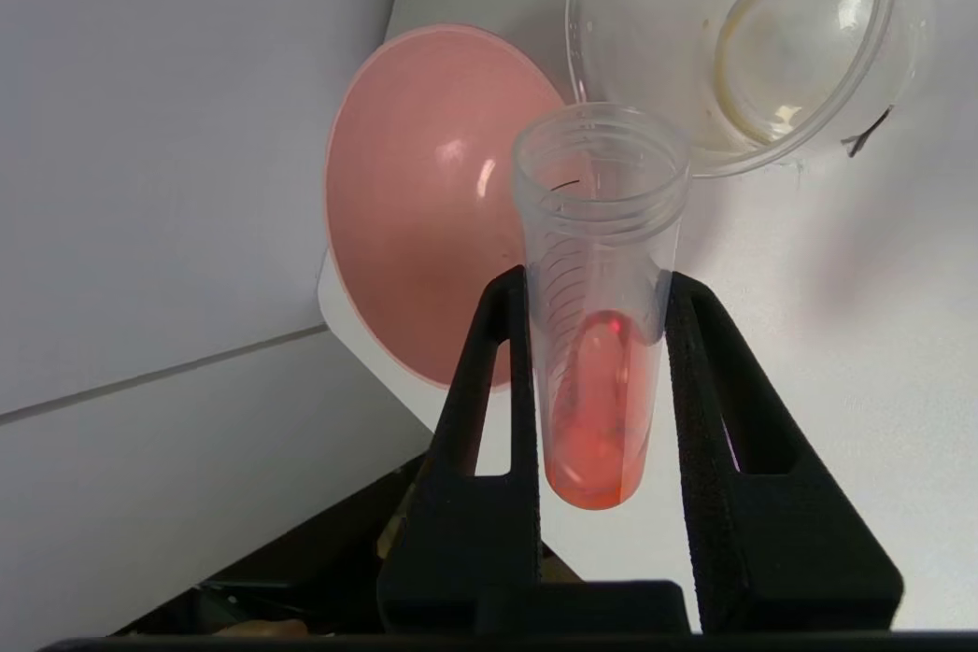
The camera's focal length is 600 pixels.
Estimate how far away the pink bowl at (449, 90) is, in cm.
26.5
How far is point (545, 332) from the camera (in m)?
0.12
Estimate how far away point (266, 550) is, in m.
0.83
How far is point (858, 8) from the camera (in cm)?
21.7
